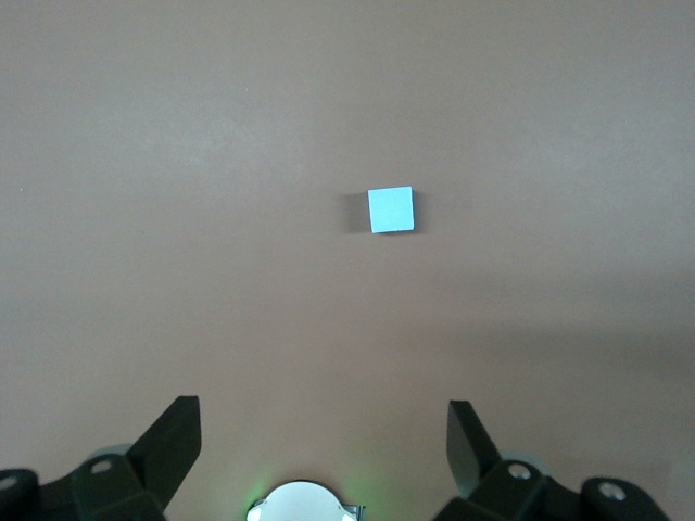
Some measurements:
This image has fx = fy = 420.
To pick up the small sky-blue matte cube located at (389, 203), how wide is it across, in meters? 0.060
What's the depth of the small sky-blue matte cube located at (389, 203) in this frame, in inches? 22.8
